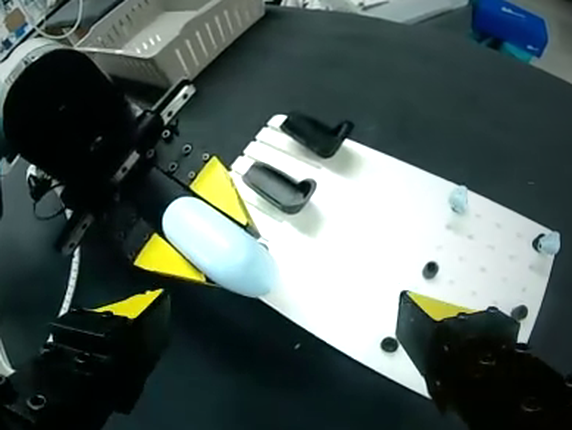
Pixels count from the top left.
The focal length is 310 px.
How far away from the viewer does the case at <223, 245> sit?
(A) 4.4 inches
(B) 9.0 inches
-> (A) 4.4 inches
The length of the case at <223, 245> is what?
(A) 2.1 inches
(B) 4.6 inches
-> (A) 2.1 inches
